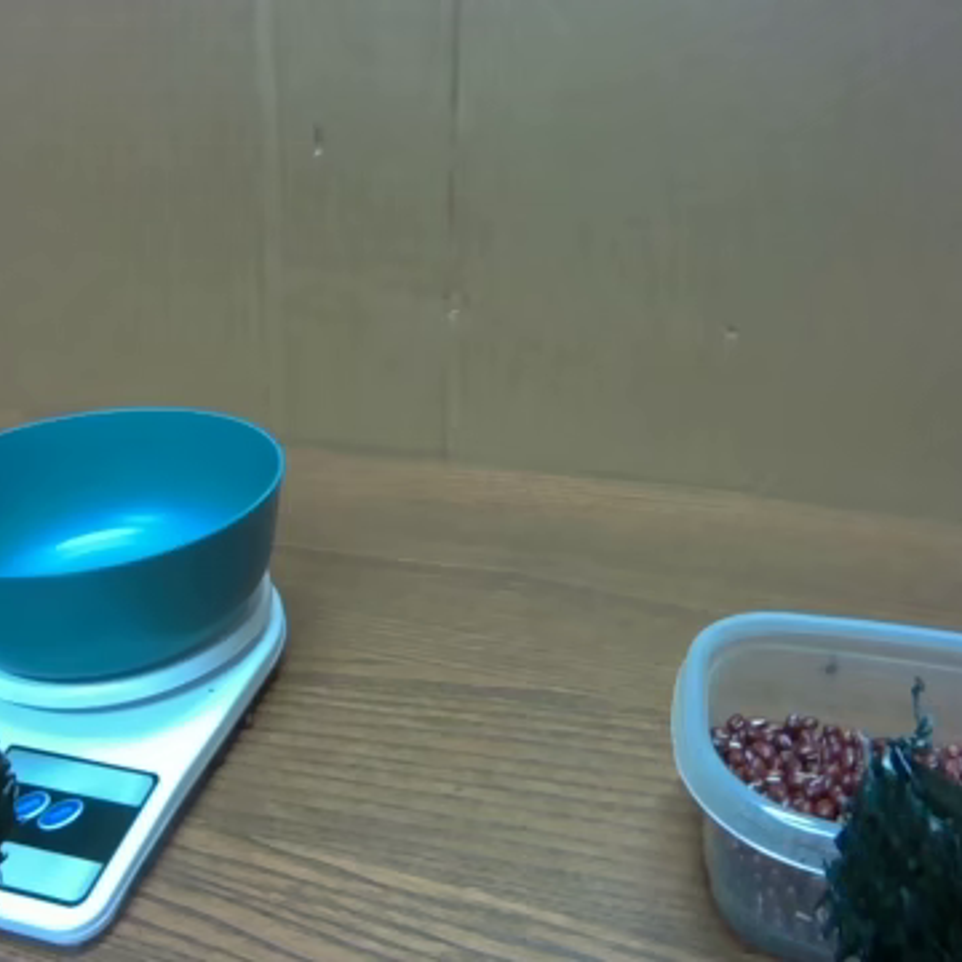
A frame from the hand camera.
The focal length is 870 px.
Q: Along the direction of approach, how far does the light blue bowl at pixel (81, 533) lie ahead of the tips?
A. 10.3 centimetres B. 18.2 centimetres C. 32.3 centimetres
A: C
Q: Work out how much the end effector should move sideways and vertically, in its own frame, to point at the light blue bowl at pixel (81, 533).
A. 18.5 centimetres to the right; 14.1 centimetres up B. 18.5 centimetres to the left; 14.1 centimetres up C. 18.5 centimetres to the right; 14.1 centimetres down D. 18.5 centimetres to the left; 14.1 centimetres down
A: D
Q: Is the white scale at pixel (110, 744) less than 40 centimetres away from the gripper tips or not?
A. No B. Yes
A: B
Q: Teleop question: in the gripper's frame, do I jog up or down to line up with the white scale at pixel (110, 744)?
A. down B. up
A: A
